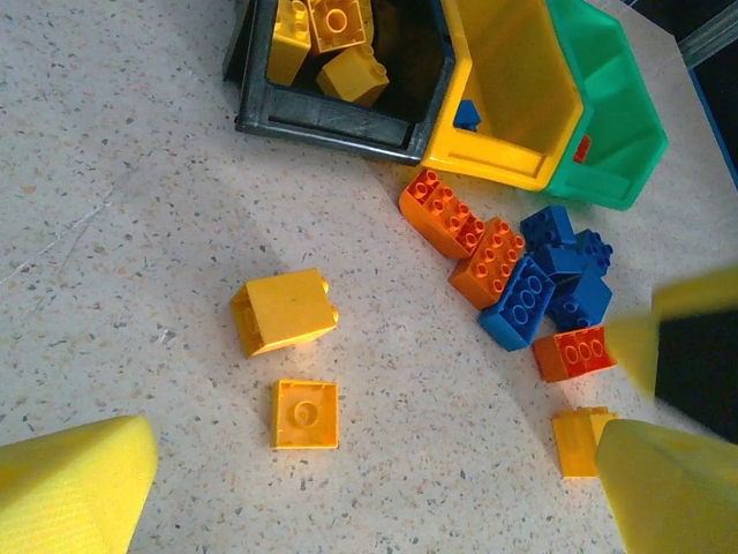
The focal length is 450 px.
Input: Who's farther from the camera here, point (243, 328) or point (398, 211)? Reply in plain English.
Output: Point (398, 211) sits farther back.
Input: Let me know whether the taller yellow brick at (286, 312) is farther from the camera than 410 millimetres.
Output: no
Input: Give me the depth of point (655, 418). Reply in plain English.
Output: The camera is 377 millimetres from point (655, 418).
Input: How far into the scene is the flat yellow brick at (306, 413), counting from the camera? Reply in plain English.
Output: It's about 219 millimetres away.
Input: Looking at this photo, what's the depth of point (518, 277)? Reply in plain English.
Output: 315 millimetres from the camera.
Input: Does point (287, 337) appear closer to the camera than point (390, 375) in this picture?
Output: yes
Input: Could you check if point (150, 223) is closer to the camera than 500 millimetres?
Output: yes
Input: Point (243, 328) and the taller yellow brick at (286, 312): distance? Reply in plain English.
Output: Roughly 29 millimetres.
